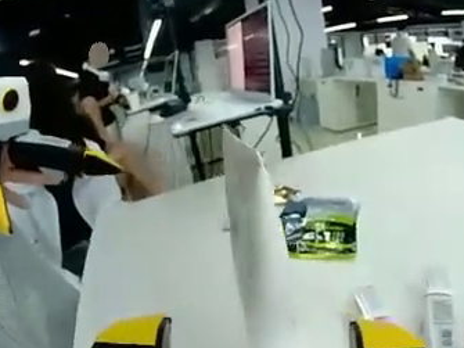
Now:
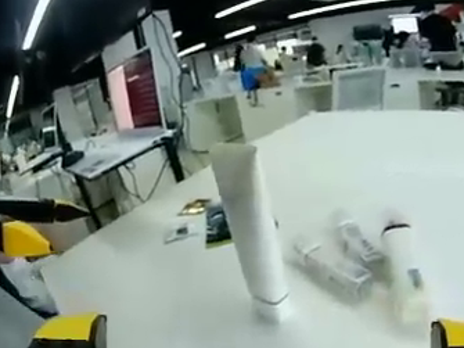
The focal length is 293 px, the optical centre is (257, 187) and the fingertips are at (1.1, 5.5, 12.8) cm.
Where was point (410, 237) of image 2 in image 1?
out of view
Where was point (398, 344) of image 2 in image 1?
out of view
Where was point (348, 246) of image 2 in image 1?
[424, 330]
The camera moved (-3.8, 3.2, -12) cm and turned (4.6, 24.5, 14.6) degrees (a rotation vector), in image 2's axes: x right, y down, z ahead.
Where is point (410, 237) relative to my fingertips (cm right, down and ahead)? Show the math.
In image 1: out of view, so can't triangulate
Depth by eye ≈ 29.6 cm
Right of the camera ≈ 17.3 cm
Down from the camera ≈ 5.7 cm
From the fingertips = (right, down, depth) - fingertips = (17.3, 5.7, 29.6) - (1.1, 5.5, 12.8) = (16.2, 0.2, 16.8) cm
Would the fingertips close on that exact spot? no
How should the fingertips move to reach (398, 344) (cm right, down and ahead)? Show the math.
In image 1: out of view, so can't triangulate
Depth by eye ≈ 21.8 cm
Right of the camera ≈ 12.9 cm
Down from the camera ≈ 14.4 cm
From the fingertips = (right, down, depth) - fingertips = (12.9, 14.4, 21.8) - (1.1, 5.5, 12.8) = (11.8, 8.9, 9.0) cm
Would the fingertips close on that exact spot? no
